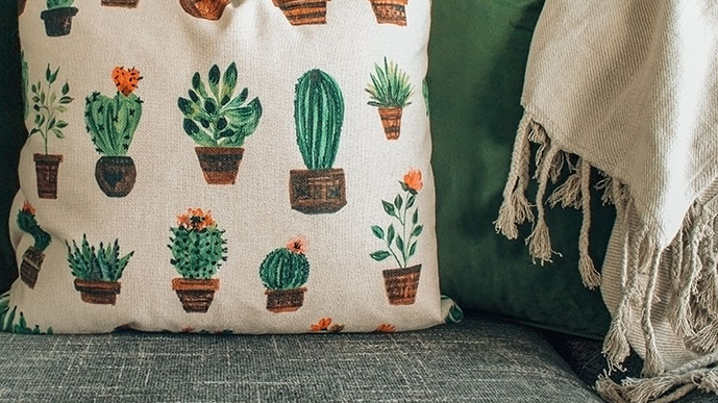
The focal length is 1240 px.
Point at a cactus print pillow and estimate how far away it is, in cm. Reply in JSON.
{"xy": [222, 136], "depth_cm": 125.4}
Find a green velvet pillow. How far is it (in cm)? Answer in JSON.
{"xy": [488, 131], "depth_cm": 134.2}
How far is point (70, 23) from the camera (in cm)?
128.9
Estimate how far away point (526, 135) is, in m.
1.305
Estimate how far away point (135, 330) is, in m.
1.292
